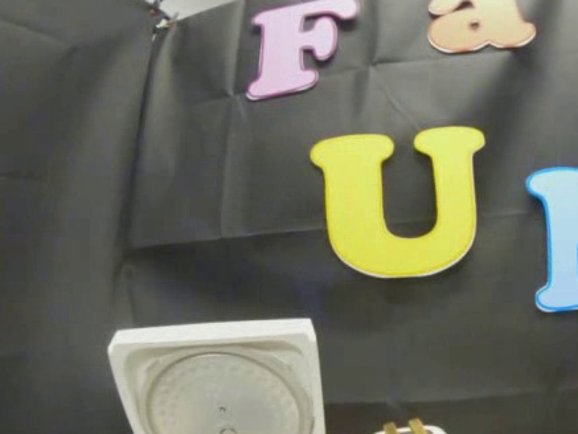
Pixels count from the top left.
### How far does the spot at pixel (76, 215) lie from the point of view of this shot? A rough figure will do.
It's about 0.98 meters away.

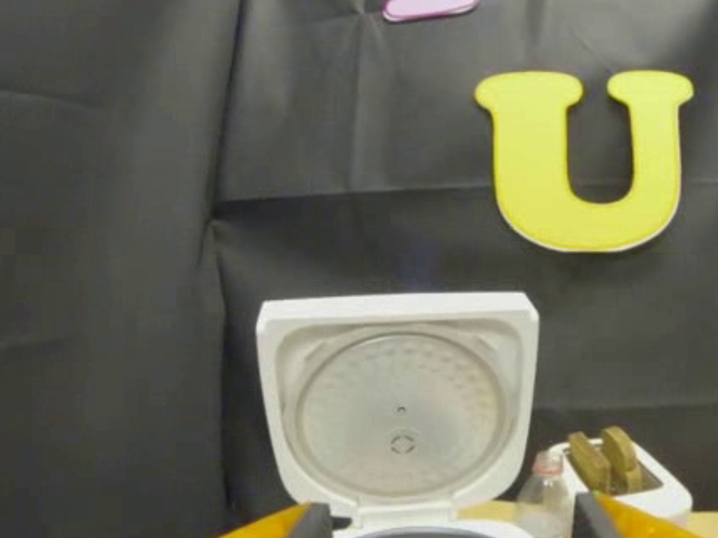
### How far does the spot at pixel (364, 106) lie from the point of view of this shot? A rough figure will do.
It's about 0.99 meters away.

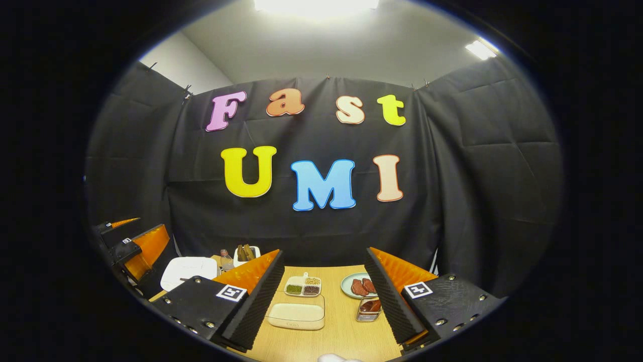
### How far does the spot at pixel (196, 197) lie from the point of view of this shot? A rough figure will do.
It's about 0.79 meters away.

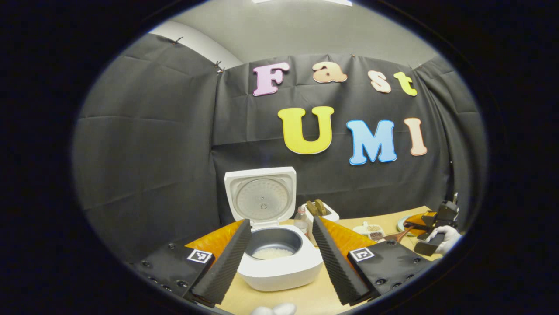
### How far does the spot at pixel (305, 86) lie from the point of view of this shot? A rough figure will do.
It's about 0.88 meters away.

